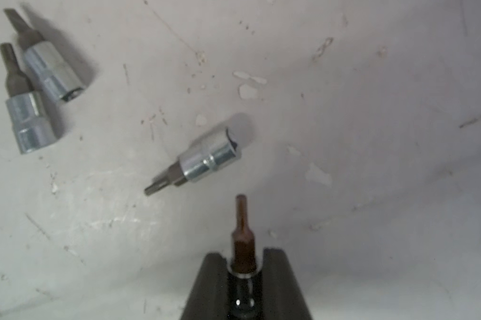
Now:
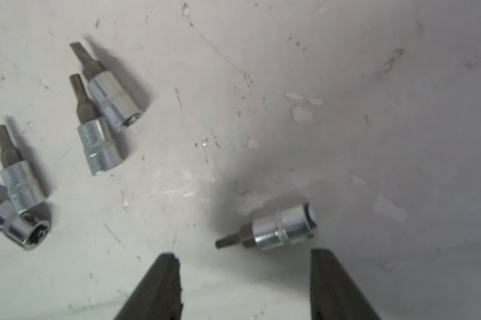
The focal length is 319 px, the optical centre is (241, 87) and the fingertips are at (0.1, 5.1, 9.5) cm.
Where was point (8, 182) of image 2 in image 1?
out of view
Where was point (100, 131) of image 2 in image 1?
[33, 105]
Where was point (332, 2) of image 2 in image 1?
out of view
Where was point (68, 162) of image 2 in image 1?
out of view
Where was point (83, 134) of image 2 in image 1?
[12, 107]
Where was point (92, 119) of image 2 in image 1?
[24, 92]
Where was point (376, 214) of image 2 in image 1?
[308, 180]
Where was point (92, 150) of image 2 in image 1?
[23, 125]
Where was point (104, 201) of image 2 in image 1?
[28, 188]
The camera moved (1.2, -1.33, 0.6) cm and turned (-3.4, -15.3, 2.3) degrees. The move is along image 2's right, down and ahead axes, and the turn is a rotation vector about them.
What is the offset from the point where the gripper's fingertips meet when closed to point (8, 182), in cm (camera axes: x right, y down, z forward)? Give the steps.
Same point in image 1: out of view, so can't triangulate
Depth by eye ≈ 12.5 cm
Right of the camera ≈ -9.1 cm
Down from the camera ≈ 3.5 cm
From the fingertips = (right, down, depth) - fingertips = (-9.1, 3.5, 12.5) - (0.1, 5.1, 9.5) = (-9.2, -1.6, 3.0) cm
Would closing now pinch that exact spot? no
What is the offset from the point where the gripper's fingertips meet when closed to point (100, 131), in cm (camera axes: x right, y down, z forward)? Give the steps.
Same point in image 1: (33, 105)
Lens distortion: small
Without the rotation = (33, 105) rotated by (3.4, 15.3, -2.3) degrees = (139, 91)
Disparity in y = 91 - 131 = -40 px
Pixels from centre = 91 - 87 = 4 px
Depth = (focal length · move down - pixels from centre · move ahead) / disparity = (319 · (-1.33) - 4 · 0.6) / (-40) = (-424.27 - 2.4) / (-40) = -426.67 / (-40) = 10.7 cm
Right of the camera = (x - centre x) · depth / focal length = (100 - 241) · 10.7 / 319 = -4.7 cm
Down from the camera = (y - centre y) · depth / focal length = (131 - 87) · 10.7 / 319 = 1.5 cm
From the fingertips = (right, down, depth) - fingertips = (-4.7, 1.5, 10.7) - (0.1, 5.1, 9.5) = (-4.8, -3.6, 1.2) cm
Would closing now pinch that exact spot? no
